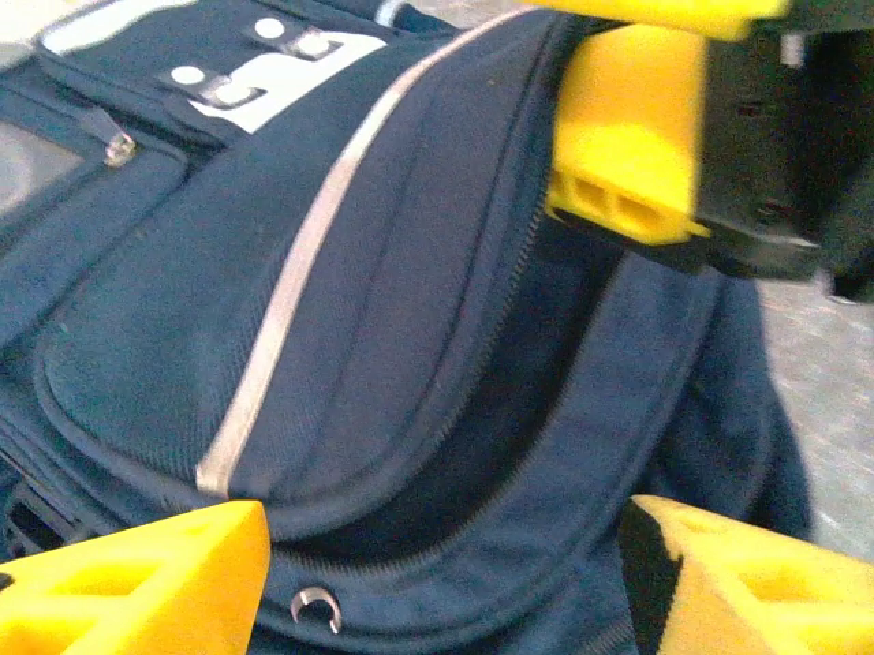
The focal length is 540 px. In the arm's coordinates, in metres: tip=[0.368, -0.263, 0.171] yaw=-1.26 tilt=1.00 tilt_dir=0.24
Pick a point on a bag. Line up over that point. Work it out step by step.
Bag: at (529, 351)
Where the gripper would land: (412, 577)
Error right in the image ≈ 0.041 m
Error up in the image ≈ 0.076 m
Image right, in the arm's axes = (cos(yaw), sin(yaw)) = (cos(-1.26), sin(-1.26)) = (0.306, -0.952)
Image up, in the arm's axes = (-sin(yaw), cos(yaw)) = (0.952, 0.306)
Move = error right · image right + error up · image up = 0.041 · (0.306, -0.952) + 0.076 · (0.952, 0.306) = (0.085, -0.016) m
Goal = tip + move = (0.368, -0.263) + (0.085, -0.016) = (0.453, -0.279) m
Length of the move = √(0.085² + (-0.016)²) = 0.086 m
Lined up to begin with (within 0.02 m)? 0.086 ≥ 0.02, so no
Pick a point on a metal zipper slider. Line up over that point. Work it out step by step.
Metal zipper slider: at (99, 123)
Where the gripper would land: (412, 577)
Error right in the image ≈ -0.150 m
Error up in the image ≈ 0.192 m
Image right, in the arm's axes = (cos(yaw), sin(yaw)) = (cos(-1.26), sin(-1.26)) = (0.306, -0.952)
Image up, in the arm's axes = (-sin(yaw), cos(yaw)) = (0.952, 0.306)
Move = error right · image right + error up · image up = -0.150 · (0.306, -0.952) + 0.192 · (0.952, 0.306) = (0.137, 0.202) m
Goal = tip + move = (0.368, -0.263) + (0.137, 0.202) = (0.505, -0.061) m
Length of the move = √(0.137² + 0.202²) = 0.244 m
Lined up to begin with (within 0.02 m)? 0.244 ≥ 0.02, so no
